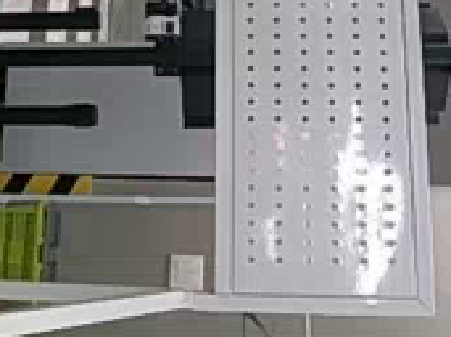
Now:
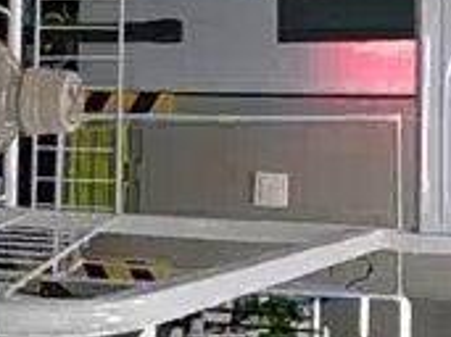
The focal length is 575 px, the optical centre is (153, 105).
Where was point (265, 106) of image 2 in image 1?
[182, 189]
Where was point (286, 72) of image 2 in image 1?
[194, 156]
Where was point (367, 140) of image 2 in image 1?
hidden
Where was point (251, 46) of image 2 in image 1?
[161, 131]
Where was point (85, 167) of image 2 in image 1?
out of view
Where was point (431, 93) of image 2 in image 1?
[223, 171]
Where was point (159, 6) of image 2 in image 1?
[76, 91]
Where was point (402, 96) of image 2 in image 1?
hidden
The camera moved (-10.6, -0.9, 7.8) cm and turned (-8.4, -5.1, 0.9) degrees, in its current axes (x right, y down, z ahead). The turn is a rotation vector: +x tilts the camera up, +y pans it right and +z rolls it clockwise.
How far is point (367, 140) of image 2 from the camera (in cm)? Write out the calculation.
Match in image 1: hidden, so can't triangulate
Depth ≈ 199.2 cm
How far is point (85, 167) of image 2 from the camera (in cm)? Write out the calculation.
Match in image 1: out of view, so can't triangulate
Depth ≈ 184.2 cm
